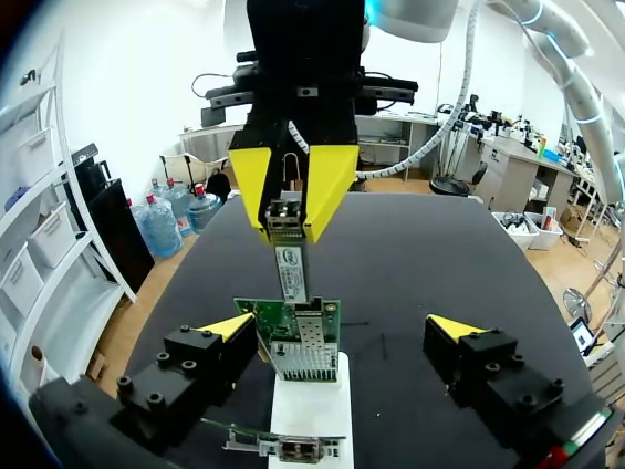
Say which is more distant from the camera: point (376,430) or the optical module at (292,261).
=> point (376,430)
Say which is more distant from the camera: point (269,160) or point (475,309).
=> point (475,309)
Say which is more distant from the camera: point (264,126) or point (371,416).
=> point (371,416)
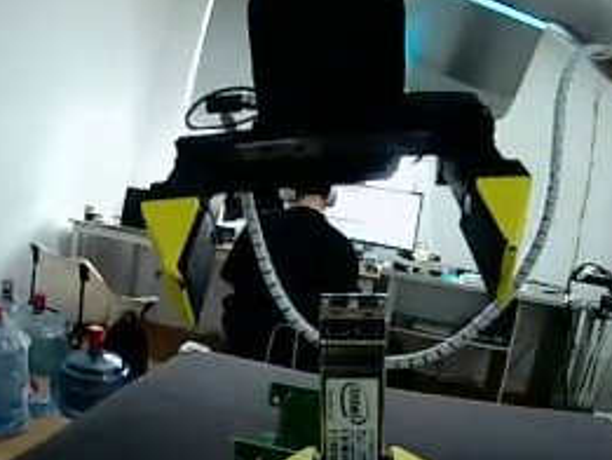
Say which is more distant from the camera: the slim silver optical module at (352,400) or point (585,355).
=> point (585,355)
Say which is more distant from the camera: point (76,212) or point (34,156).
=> point (76,212)
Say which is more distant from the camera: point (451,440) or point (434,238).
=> point (434,238)
